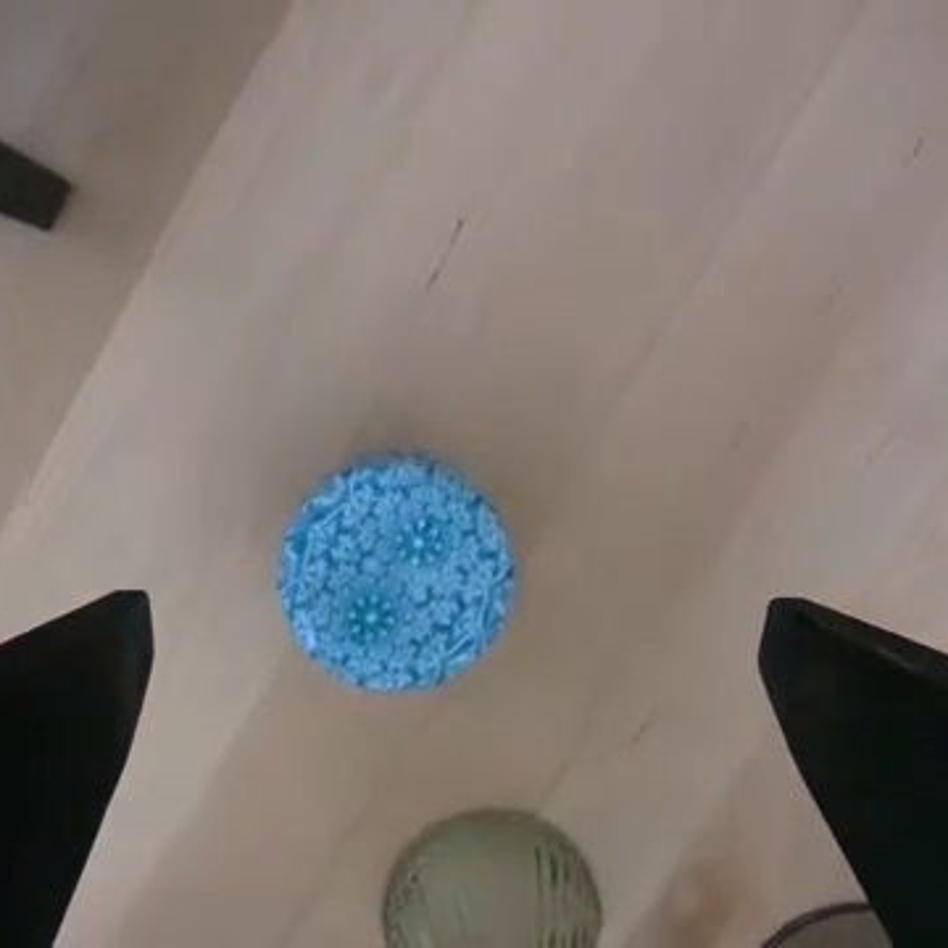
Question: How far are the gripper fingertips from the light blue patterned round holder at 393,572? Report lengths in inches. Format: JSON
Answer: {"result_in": 4}

